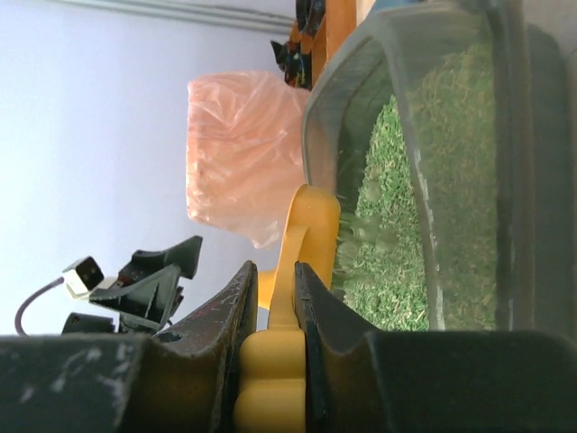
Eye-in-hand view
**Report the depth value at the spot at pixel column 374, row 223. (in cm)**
The range from the camera to the spot at pixel column 374, row 223 is 37.5 cm.

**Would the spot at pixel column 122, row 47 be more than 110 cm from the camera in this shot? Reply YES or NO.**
NO.

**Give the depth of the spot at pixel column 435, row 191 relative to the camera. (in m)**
The depth of the spot at pixel column 435, row 191 is 0.185 m.

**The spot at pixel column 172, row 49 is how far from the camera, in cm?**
The distance between the lens and the spot at pixel column 172, row 49 is 86.3 cm.

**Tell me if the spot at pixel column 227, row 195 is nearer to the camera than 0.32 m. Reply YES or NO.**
NO.

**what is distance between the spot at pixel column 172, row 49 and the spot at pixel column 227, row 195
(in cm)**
distance from the spot at pixel column 172, row 49 to the spot at pixel column 227, row 195 is roughly 54.6 cm

